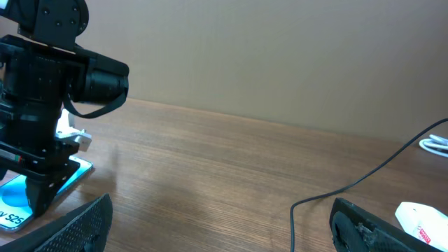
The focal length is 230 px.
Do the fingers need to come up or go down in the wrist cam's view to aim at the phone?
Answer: Down.
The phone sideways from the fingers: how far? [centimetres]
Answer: 26.5 centimetres to the left.
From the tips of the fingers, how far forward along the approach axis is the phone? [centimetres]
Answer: Around 14.3 centimetres.
